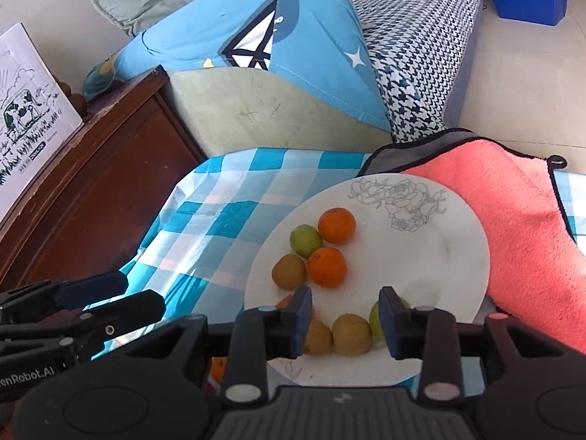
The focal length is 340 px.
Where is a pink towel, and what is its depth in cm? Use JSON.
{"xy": [544, 281], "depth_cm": 18.9}
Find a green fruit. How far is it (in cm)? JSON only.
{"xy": [305, 239], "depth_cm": 28.9}
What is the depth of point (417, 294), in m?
0.24
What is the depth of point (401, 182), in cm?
31.0
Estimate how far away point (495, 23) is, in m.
1.31
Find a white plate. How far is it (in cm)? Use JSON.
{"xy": [420, 242], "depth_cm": 26.9}
